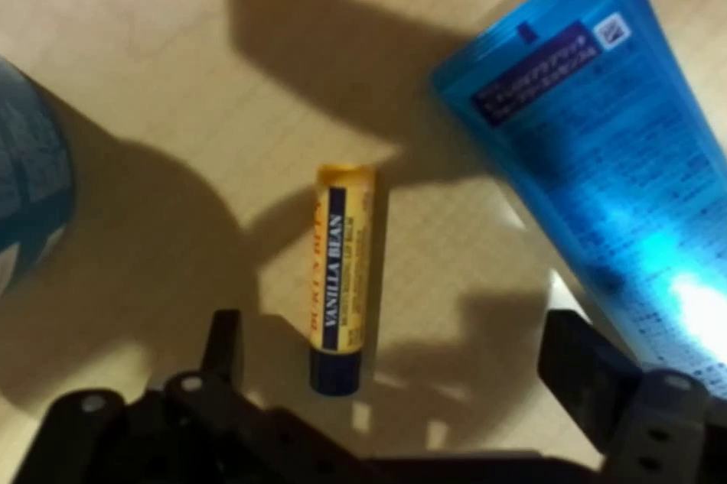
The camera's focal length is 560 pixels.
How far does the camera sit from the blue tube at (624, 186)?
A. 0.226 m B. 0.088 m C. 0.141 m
C. 0.141 m
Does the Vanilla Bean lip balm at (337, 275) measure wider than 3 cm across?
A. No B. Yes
A. No
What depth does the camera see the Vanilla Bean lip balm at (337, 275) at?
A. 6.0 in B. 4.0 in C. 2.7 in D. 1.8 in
A. 6.0 in
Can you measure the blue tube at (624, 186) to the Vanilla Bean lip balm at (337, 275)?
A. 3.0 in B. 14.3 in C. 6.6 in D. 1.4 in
A. 3.0 in
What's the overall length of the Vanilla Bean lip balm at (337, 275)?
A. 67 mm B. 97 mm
A. 67 mm
